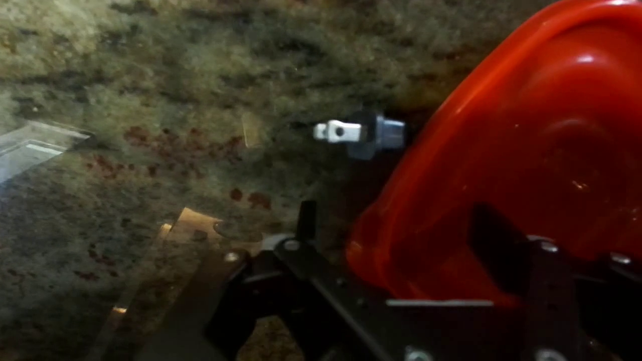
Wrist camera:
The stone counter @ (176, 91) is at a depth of 14.7 cm.
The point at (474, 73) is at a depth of 13.8 cm.
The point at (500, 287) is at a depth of 13.5 cm.
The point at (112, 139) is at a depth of 15.2 cm.
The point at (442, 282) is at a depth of 17.1 cm.
